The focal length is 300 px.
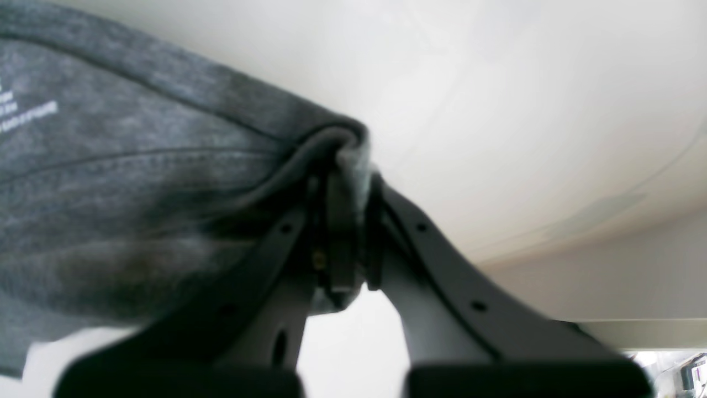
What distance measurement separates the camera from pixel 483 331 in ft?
0.170

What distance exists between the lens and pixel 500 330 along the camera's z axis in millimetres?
52

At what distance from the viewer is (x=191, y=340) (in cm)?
4.9

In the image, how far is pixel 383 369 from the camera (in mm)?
483

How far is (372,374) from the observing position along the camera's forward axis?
470mm

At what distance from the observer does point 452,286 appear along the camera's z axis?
0.063 meters
